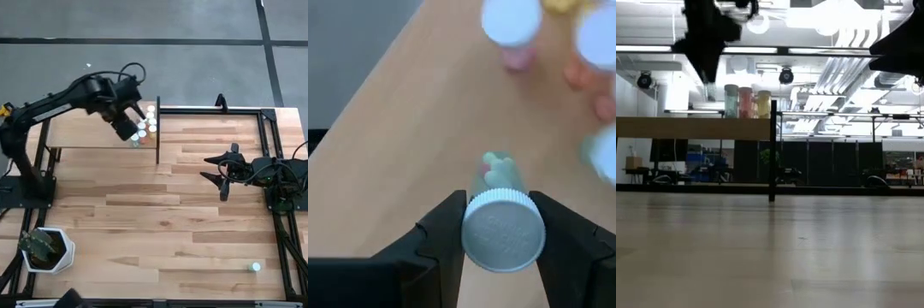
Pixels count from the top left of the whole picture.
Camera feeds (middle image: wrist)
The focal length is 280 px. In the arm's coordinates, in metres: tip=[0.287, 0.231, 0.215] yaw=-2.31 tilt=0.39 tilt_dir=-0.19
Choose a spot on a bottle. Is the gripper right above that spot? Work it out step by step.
Bottle: at (500, 227)
Spot straight below the gripper: (501, 204)
Offset right in the image ≈ 0.003 m
Offset up in the image ≈ -0.002 m
Image right, in the arm's axes = (cos(yaw), sin(yaw)) = (cos(-2.31), sin(-2.31)) = (-0.674, -0.739)
Image up, in the arm's axes = (-sin(yaw), cos(yaw)) = (0.739, -0.674)
Move = offset right * image right + offset up * image up = 0.003 * (-0.674, -0.739) + (-0.002) * (0.739, -0.674) = (-0.004, -0.001) m
Target = tip + move = (0.287, 0.231) + (-0.004, -0.001) = (0.283, 0.230) m
Length of the move = sqrt((-0.004)^2 + (-0.001)^2) = 0.004 m
Lined up (within 0.02 m)? 0.004 < 0.02, so yes
